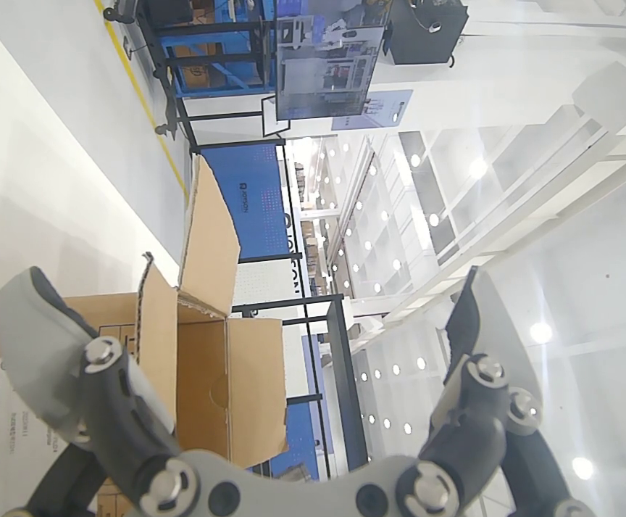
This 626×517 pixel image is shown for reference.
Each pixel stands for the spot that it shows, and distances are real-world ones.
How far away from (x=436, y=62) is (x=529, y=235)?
2.966 m

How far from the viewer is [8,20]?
1127 mm

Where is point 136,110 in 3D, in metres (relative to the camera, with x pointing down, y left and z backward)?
(-1.029, 1.226, -2.323)

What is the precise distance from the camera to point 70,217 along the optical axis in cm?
38.2

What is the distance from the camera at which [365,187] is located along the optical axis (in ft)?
20.181

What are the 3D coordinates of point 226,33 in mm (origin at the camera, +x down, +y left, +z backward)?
(-1700, 653, -2539)

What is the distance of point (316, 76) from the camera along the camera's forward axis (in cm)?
275.1

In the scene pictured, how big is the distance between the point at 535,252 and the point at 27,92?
564.1 centimetres

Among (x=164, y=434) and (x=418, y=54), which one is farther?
(x=418, y=54)

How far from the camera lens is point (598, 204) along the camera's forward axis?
4433 millimetres

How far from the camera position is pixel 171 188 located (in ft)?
10.060

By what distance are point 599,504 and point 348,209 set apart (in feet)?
17.337

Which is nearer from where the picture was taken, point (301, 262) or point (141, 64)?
point (141, 64)

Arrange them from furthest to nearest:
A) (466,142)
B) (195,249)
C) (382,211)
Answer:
(382,211)
(466,142)
(195,249)

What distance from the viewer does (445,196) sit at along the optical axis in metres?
5.337

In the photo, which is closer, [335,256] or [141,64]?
[141,64]

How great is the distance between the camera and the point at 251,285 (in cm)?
341.7

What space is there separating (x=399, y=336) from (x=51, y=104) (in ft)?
20.301

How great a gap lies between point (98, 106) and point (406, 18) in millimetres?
2448

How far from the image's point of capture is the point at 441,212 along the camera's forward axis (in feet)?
18.398

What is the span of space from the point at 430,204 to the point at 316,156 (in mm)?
1991

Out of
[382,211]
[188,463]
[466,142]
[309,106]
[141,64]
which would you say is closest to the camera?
[188,463]

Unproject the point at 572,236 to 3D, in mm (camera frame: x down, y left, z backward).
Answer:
(-291, -3361, -4504)
